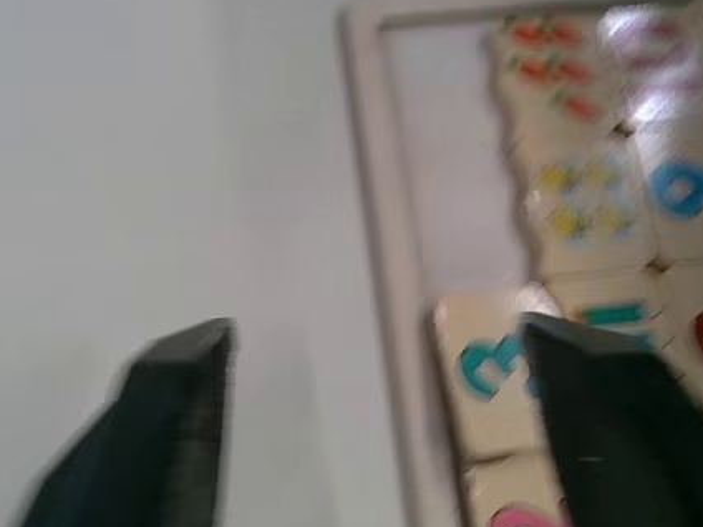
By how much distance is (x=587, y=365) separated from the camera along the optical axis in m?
0.08

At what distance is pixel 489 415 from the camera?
0.15 m

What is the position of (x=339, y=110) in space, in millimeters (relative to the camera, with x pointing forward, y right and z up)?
(172, -3, 40)

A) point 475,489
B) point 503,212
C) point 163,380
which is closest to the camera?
point 163,380

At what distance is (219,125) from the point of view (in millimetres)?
168

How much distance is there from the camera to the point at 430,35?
0.18 meters

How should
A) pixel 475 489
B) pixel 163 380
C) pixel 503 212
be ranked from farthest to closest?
pixel 503 212, pixel 475 489, pixel 163 380

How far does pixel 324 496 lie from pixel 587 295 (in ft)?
0.25

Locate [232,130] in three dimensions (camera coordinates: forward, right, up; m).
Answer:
(0.168, -0.031, 0.035)

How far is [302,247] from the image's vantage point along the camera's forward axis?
160 mm

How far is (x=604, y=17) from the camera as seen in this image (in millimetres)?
184

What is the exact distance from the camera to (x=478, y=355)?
0.499 ft

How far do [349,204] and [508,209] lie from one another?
1.55 inches

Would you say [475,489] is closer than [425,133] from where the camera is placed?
Yes

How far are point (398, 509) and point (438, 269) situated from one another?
56 millimetres

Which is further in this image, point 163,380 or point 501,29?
point 501,29

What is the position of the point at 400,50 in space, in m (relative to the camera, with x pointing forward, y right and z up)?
(0.178, 0.013, 0.058)

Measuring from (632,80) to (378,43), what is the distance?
0.07 meters

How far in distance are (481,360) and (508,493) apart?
0.096ft

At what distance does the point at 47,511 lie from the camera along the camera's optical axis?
60mm

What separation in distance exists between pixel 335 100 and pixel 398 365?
0.07 m

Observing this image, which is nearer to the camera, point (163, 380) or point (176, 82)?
point (163, 380)

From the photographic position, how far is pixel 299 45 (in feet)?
0.58
